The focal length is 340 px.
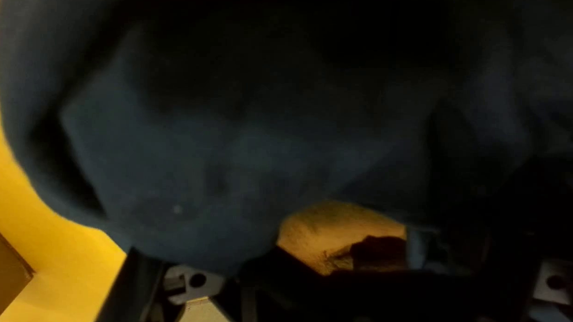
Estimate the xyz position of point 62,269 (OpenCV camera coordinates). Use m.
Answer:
(-0.272, 0.132, 0.412)

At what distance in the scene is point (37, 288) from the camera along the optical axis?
0.480 metres

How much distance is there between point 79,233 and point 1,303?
0.182 metres

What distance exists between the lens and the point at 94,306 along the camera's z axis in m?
0.456

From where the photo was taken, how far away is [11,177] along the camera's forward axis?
0.316 metres

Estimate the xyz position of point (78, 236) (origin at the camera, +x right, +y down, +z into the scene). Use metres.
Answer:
(-0.214, 0.077, 0.348)

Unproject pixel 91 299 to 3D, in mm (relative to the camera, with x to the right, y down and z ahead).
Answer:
(-256, 183, 446)

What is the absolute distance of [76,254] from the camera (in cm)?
37.6

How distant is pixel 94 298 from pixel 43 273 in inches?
2.85

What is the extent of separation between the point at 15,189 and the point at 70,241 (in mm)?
74

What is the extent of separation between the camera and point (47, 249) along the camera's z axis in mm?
389

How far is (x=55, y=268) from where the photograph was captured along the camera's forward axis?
0.417 meters

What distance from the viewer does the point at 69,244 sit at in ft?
1.199

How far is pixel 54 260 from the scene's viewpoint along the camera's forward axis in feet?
1.319

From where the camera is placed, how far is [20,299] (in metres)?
0.532
